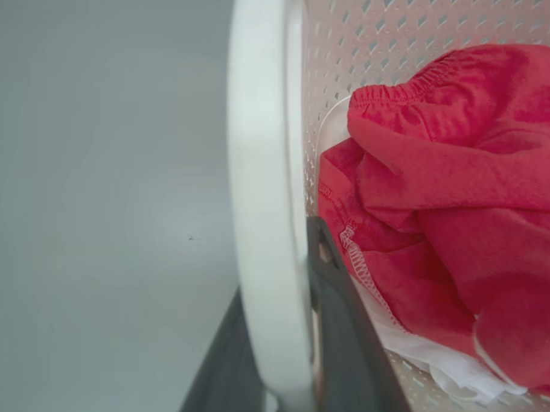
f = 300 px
Measured from the camera, the spot at (124, 359) is 21.3 centimeters away.
In camera coordinates, the spot at (130, 364) has a depth of 21.2 centimeters.
Relative to the camera, the spot at (165, 316) sits at a depth of 21.9 centimeters.
